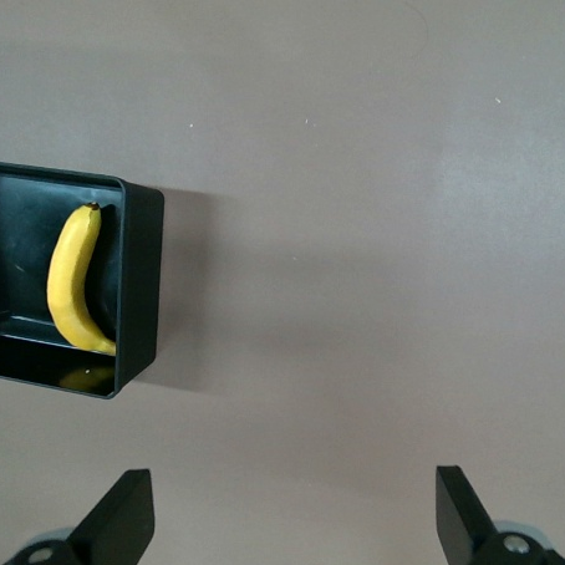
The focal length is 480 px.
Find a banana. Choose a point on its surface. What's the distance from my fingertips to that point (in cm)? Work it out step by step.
Where the fingertips would meet: pixel (294, 475), depth ~ 16.4 cm
Banana: pixel (76, 243), depth ~ 55.9 cm
Forward = object depth - fingertip depth = 55.9 - 16.4 = 39.5 cm
Right of the fingertips ~ -28.1 cm
Down from the fingertips ~ -12.7 cm
Total distance = sqrt(forward**2 + right**2 + down**2) = sqrt(39.5**2 + (-28.1)**2 + (-12.7)**2) = 50.1 cm
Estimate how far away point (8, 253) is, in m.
0.630
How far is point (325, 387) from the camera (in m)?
0.591
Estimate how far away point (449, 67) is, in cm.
50.5
